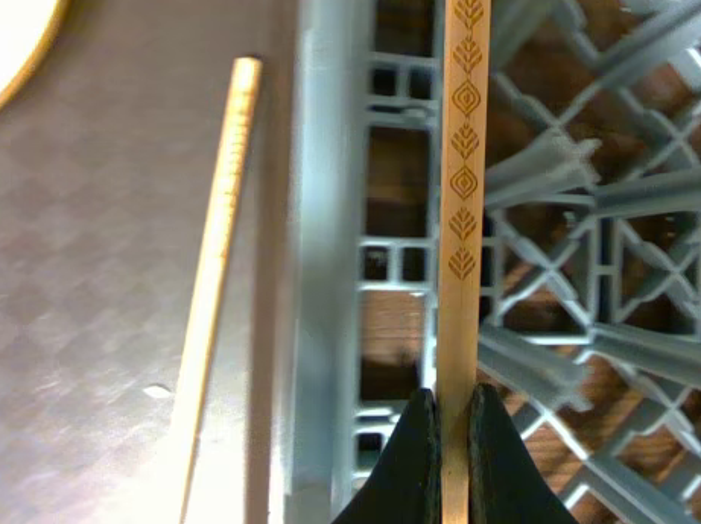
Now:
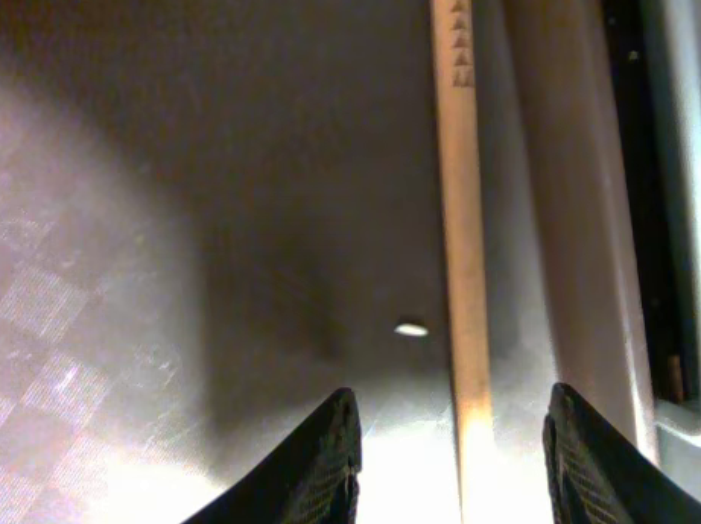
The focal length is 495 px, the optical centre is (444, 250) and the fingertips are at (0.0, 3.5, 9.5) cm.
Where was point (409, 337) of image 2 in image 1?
[154, 394]
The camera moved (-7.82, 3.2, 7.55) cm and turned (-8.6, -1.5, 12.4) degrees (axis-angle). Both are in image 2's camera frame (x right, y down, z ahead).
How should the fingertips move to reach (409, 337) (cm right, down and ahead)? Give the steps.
Match in image 1: (154, 394)
Lens distortion: small
With the camera's turn undone = (154, 394) rotated by (8.6, 1.5, -12.4) degrees = (210, 369)
Disparity in x = 210 - 409 = -199 px
Pixels from centre = 210 - 444 = -234 px
Depth = (focal length * move right - pixels from centre * move ahead) / disparity = (495 * (-7.82) - (-234) * 7.55) / (-199) = (-3870.9 - (-1766.7)) / (-199) = -2104.2 / (-199) = 10.6 cm
Right of the camera = (x - centre x) * depth / focal length = (409 - 444) * 10.6 / 495 = -0.7 cm
Down from the camera = (y - centre y) * depth / focal length = (337 - 250) * 10.6 / 495 = 1.9 cm
From the fingertips = (right, down, depth) - fingertips = (-0.7, 1.9, 10.6) - (0.0, 3.5, 9.5) = (-0.7, -1.6, 1.1) cm
If I closed now, would that point be between the fingertips? no
